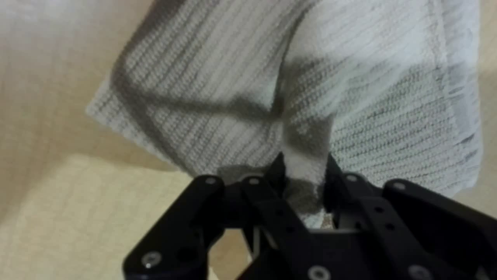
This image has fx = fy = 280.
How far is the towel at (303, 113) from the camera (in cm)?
16.1
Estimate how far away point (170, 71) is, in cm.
14.1
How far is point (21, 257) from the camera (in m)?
0.169
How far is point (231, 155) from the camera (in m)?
0.158
